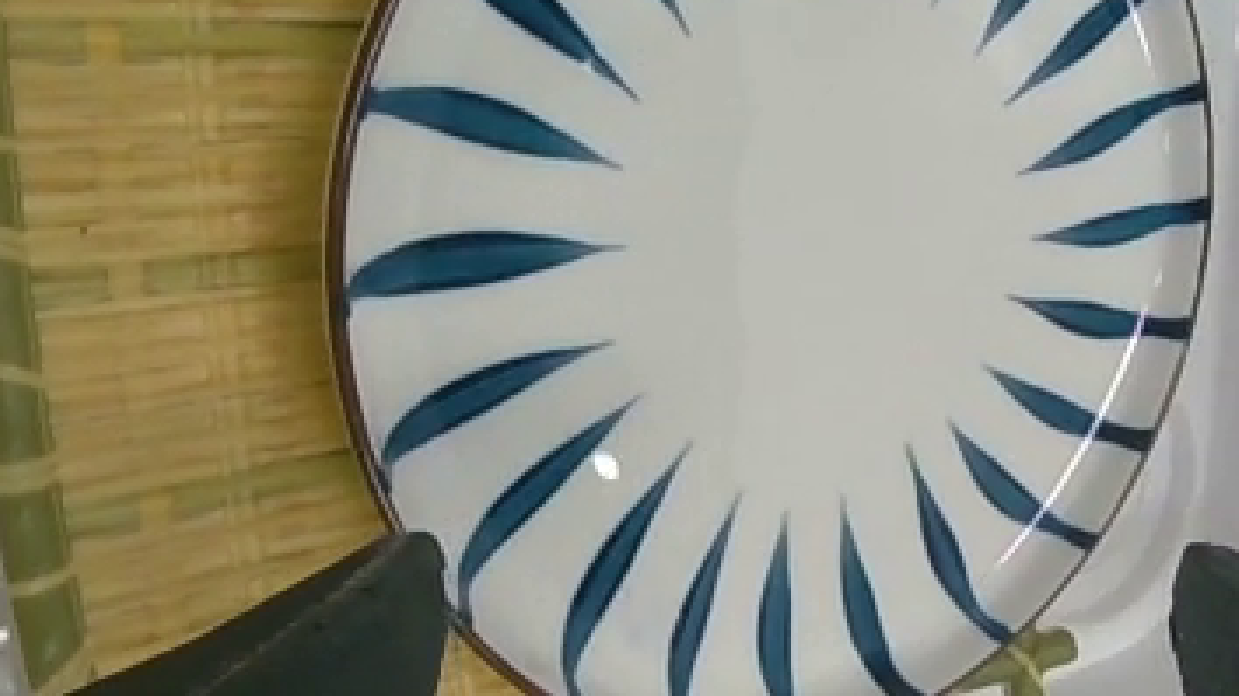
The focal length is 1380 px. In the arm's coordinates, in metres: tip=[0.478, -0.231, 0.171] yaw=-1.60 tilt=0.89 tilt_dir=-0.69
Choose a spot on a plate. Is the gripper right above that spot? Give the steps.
Plate: at (771, 204)
Spot straight below the gripper: (449, 414)
Offset right in the picture ≈ 0.066 m
Offset up in the picture ≈ 0.031 m
Picture right, in the arm's axes = (cos(yaw), sin(yaw)) = (cos(-1.60), sin(-1.60)) = (-0.029, -1.000)
Picture up, in the arm's axes = (-sin(yaw), cos(yaw)) = (1.000, -0.029)
Move = offset right × picture right + offset up × picture up = 0.066 × (-0.029, -1.000) + 0.031 × (1.000, -0.029) = (0.029, -0.067) m
Target = tip + move = (0.478, -0.231) + (0.029, -0.067) = (0.507, -0.298) m
Distance to move = √(0.029² + (-0.067)²) = 0.073 m
Lined up (within 0.02 m)? 0.073 ≥ 0.02, so no
